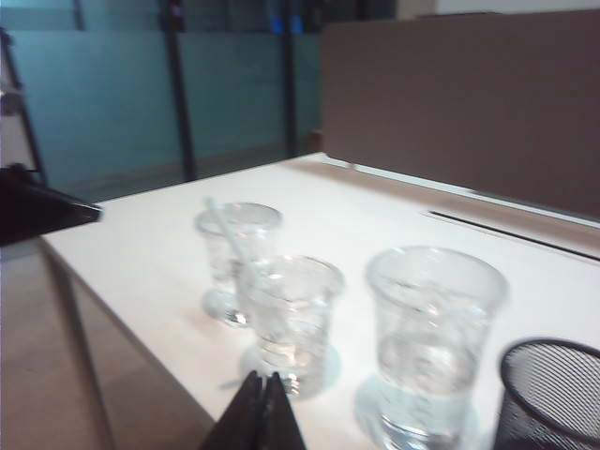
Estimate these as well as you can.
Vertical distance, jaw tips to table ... 22.4 centimetres.
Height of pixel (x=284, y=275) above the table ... 10.7 centimetres.
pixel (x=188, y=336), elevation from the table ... 0.0 centimetres.
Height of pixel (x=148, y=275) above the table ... 0.0 centimetres.
